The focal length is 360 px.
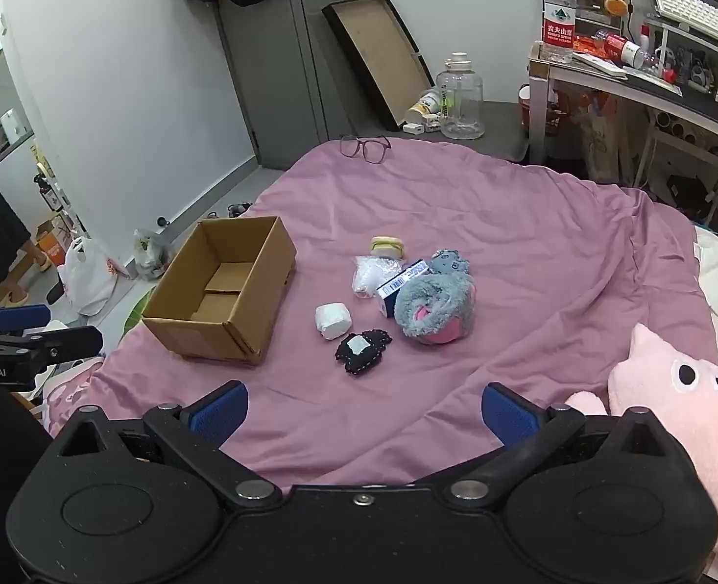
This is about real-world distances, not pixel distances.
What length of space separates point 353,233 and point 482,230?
215 mm

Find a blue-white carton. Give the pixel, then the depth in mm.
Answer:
[399, 282], 447 mm

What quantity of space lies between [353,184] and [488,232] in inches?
11.52

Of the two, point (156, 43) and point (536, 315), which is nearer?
point (536, 315)

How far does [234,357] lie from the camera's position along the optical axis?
0.456 m

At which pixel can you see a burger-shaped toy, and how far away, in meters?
(388, 245), 0.529 meters

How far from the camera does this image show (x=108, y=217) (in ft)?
4.146

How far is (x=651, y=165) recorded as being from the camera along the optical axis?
2.494ft

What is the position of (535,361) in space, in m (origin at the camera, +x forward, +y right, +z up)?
(0.385, 0.204, -0.080)

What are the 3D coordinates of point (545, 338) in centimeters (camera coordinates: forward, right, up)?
(39.1, 22.1, -5.4)

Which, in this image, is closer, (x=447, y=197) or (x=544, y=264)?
(x=544, y=264)

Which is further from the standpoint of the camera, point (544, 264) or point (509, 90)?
point (509, 90)

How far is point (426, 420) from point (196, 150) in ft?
5.432

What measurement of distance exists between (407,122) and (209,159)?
1096 mm

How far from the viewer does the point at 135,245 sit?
4.262ft

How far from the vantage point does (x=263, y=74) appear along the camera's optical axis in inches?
56.96

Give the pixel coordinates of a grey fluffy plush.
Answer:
(434,309)

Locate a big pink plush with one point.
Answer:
(676, 404)

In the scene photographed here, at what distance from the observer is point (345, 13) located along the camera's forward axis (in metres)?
0.800

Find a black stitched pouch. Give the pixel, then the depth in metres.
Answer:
(363,348), 0.433 metres

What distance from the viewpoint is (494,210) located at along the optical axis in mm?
598

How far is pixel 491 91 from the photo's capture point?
1049mm
